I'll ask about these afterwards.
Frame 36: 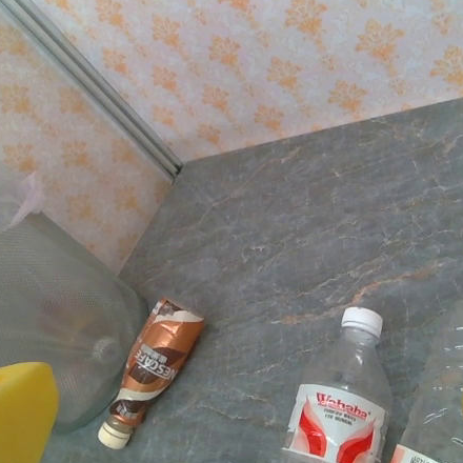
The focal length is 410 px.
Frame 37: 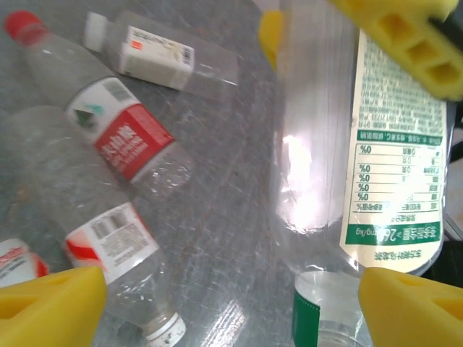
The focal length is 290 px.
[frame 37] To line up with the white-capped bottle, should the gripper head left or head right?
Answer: left
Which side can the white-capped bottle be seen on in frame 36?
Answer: right
